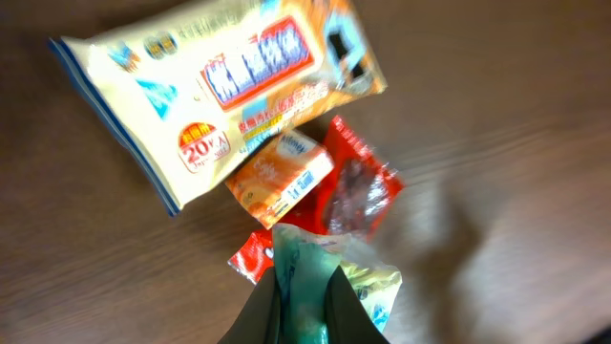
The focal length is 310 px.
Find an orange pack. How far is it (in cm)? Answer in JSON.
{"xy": [291, 165], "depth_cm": 24.4}
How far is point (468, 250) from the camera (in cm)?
36.6
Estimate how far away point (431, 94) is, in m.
0.333
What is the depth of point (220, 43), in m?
0.227
